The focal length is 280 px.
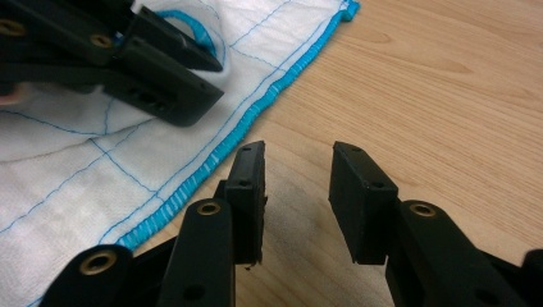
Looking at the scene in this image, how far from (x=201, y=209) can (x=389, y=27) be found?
7.26 inches

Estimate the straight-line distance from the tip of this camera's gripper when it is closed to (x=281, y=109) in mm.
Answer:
44

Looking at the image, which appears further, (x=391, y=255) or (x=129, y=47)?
(x=129, y=47)

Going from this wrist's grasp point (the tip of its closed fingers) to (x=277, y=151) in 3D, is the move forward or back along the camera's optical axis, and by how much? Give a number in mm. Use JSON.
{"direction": "forward", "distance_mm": 19}

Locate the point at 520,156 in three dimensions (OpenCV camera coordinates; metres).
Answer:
(0.121, 0.002, 0.134)

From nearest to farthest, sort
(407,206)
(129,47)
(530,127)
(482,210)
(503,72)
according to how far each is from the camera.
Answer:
1. (407,206)
2. (129,47)
3. (482,210)
4. (530,127)
5. (503,72)

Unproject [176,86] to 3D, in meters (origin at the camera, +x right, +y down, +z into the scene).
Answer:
(-0.037, -0.026, 0.109)

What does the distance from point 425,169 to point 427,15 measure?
132 millimetres

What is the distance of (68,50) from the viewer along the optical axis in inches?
3.42

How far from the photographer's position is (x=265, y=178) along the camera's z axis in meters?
0.124

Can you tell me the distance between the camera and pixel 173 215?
11.2 cm

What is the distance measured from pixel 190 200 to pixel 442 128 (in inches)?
5.05

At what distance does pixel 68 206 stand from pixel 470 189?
0.563 feet

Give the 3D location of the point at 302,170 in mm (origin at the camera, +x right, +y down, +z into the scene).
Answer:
(14, 8, 126)

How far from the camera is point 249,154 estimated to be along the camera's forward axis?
0.087 meters

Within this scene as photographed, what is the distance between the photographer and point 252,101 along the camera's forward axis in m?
0.145

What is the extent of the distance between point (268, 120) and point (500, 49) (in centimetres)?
16.2

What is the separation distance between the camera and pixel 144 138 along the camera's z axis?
0.132m

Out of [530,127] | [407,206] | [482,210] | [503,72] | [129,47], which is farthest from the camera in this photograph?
[503,72]

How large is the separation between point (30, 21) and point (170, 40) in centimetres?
5.2

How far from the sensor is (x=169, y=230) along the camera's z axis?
109 mm

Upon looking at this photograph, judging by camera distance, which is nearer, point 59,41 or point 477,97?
point 59,41

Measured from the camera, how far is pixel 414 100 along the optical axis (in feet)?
0.498

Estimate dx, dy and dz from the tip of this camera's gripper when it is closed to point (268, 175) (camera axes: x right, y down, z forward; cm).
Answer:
(-1.0, 0.4, 1.2)

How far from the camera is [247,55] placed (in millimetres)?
165

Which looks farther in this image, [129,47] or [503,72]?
[503,72]

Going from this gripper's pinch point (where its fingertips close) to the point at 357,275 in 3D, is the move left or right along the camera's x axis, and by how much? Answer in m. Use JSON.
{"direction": "right", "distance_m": 0.023}
